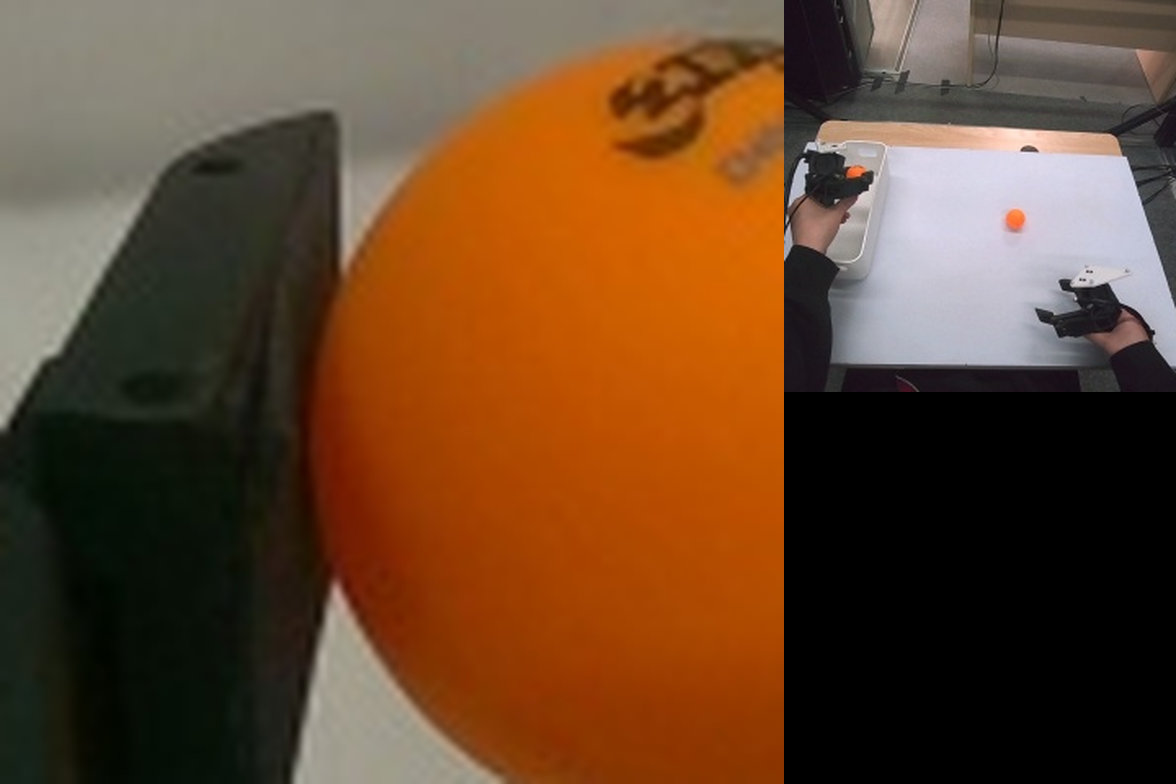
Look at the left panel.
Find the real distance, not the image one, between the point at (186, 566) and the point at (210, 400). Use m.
0.007 m
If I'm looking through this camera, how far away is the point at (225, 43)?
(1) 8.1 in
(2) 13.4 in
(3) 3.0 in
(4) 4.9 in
1
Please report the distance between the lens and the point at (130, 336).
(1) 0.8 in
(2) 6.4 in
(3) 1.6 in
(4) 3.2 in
4
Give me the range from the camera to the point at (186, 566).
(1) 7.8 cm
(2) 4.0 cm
1
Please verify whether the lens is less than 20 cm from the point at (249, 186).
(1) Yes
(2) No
1
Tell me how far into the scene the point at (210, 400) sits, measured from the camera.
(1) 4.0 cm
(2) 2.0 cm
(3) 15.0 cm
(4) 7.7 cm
4
